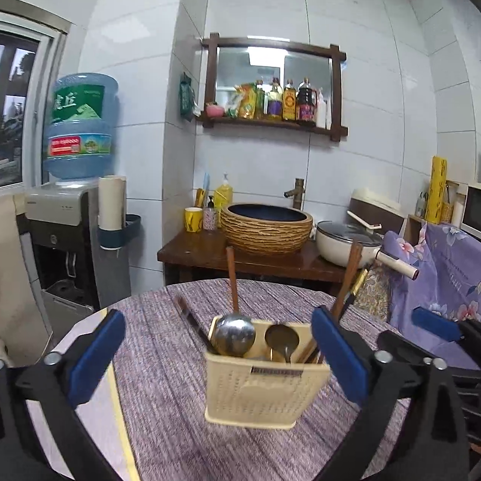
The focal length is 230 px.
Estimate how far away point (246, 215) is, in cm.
105.2
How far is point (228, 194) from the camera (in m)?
1.139
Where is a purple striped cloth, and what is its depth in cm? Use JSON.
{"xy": [160, 368], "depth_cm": 34.5}
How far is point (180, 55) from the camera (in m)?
0.727
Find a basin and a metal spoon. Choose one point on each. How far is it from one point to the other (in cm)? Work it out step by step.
Basin: pixel (257, 228), depth ~ 78.6 cm
Metal spoon: pixel (281, 338), depth ~ 22.2 cm
Offset in the image plane ~ 16.5 cm
Depth offset = 78.6 - 22.2 = 56.4 cm
Distance = sqrt(offset in the image plane**2 + depth offset**2) = sqrt(16.5**2 + 56.4**2) = 58.8 cm
